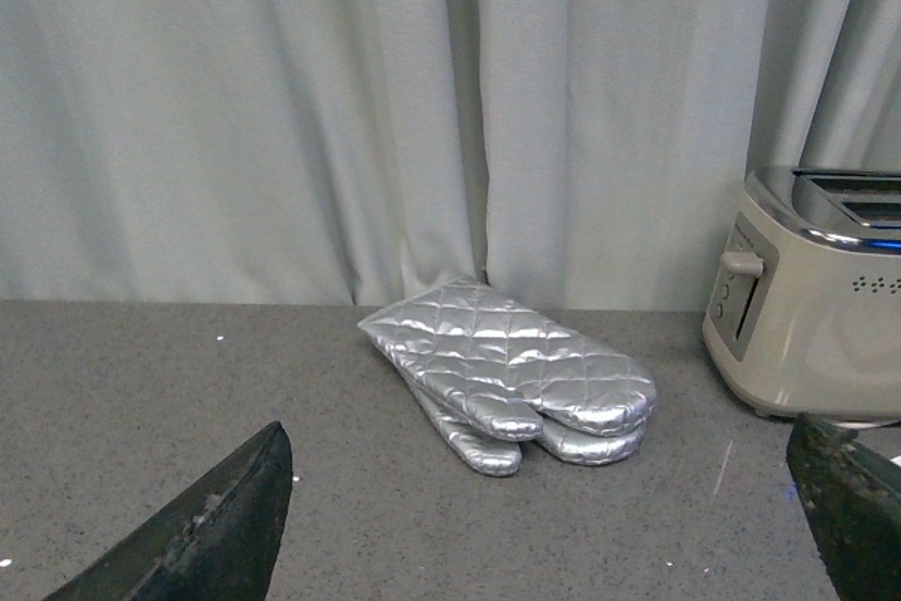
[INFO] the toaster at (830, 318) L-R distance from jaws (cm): right: 26.6
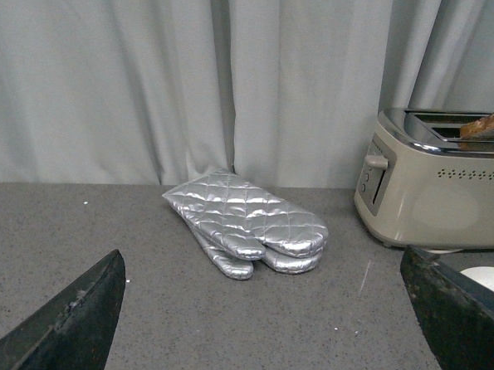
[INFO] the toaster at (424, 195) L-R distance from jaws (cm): right: 26.7
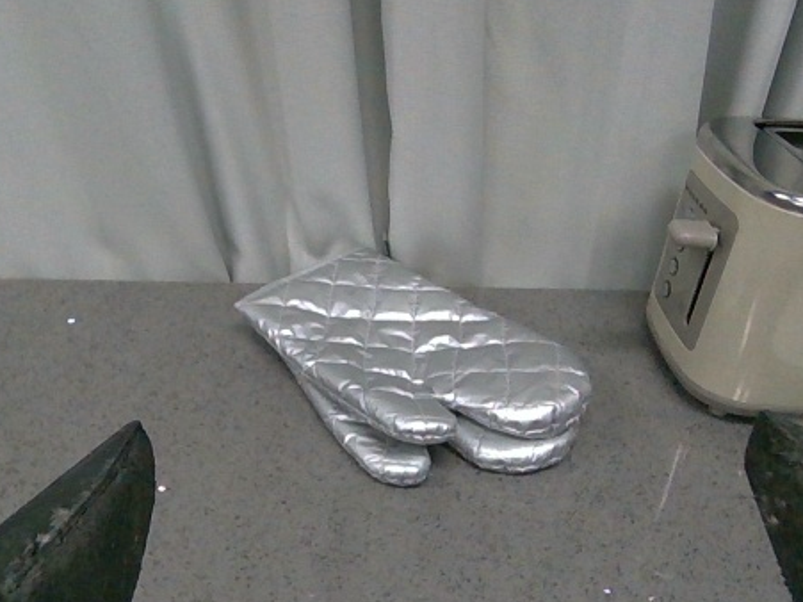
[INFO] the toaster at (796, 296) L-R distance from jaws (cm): right: 26.5
